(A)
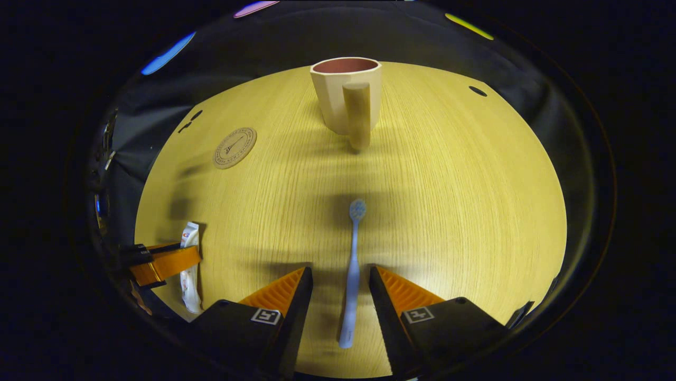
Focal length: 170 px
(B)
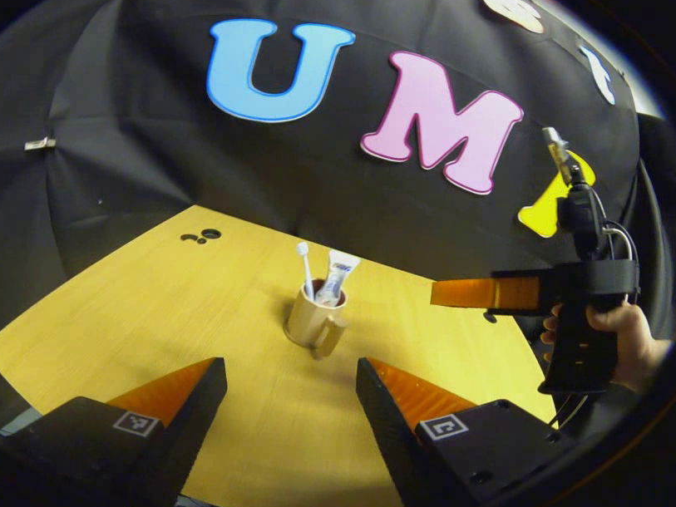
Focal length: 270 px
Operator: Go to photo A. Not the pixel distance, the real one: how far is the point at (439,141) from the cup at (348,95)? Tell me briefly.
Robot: Roughly 163 mm.
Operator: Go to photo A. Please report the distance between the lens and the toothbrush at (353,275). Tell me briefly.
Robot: Around 145 mm.
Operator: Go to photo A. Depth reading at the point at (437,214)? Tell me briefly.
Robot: Roughly 163 mm from the viewpoint.
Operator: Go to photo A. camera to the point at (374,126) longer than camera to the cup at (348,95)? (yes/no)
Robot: Yes
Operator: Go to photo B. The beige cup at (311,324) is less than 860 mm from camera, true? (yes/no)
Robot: Yes
